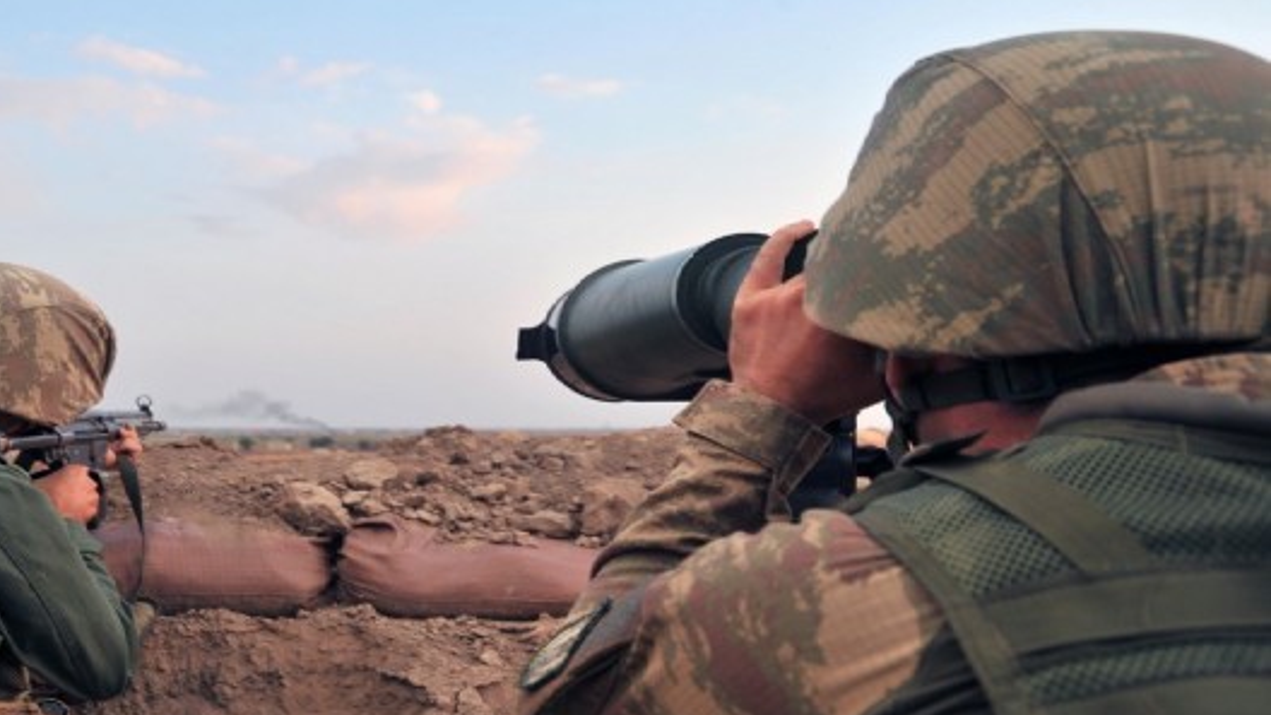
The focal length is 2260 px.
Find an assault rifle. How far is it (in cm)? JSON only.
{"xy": [78, 448], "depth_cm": 278.7}
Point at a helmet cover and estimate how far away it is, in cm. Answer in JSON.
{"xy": [3, 340], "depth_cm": 264.2}
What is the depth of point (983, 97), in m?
1.556
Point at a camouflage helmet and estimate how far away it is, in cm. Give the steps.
Location: (1057, 201)
Opposite edges: (812, 253), (1269, 157)
Span in the image = sqrt((1269 - 812)**2 + (253 - 157)**2) = 467 px
Physical span ~ 31.6 cm
Distance from the camera = focal length * physical span / span in the image = 2260 * 31.6 / 467 = 152.9 cm
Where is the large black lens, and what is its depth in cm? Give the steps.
Location: (648, 323)
Opposite edges: (521, 359), (802, 253)
Span in the image = sqrt((802 - 521)**2 + (359 - 253)**2) = 300 px
Physical span ~ 25.7 cm
Distance from the camera = focal length * physical span / span in the image = 2260 * 25.7 / 300 = 193.6 cm
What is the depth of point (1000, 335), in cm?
151.7
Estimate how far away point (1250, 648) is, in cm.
142.8
